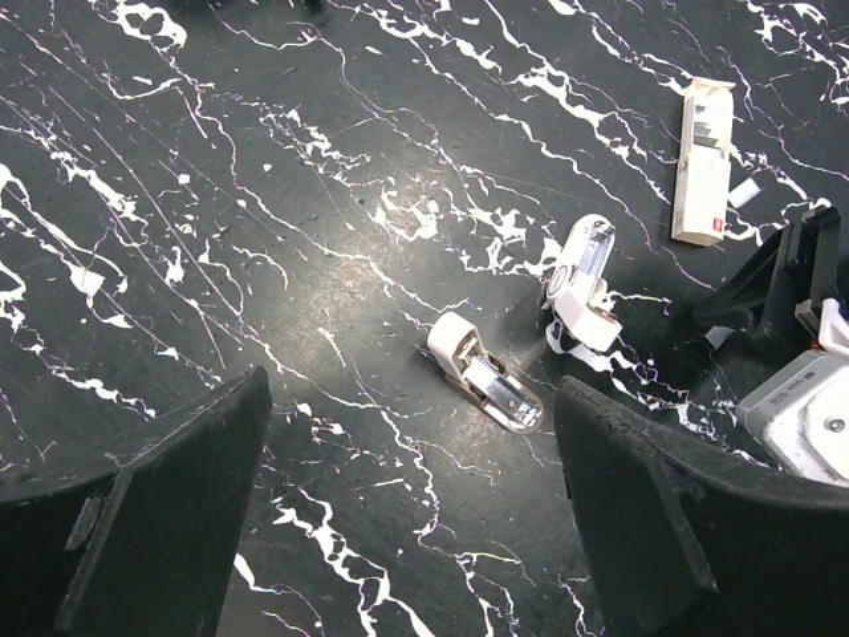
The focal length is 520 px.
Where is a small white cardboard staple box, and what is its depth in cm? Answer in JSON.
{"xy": [709, 100], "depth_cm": 35.3}
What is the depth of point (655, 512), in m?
0.086
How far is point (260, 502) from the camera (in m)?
0.298
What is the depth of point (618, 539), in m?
0.101
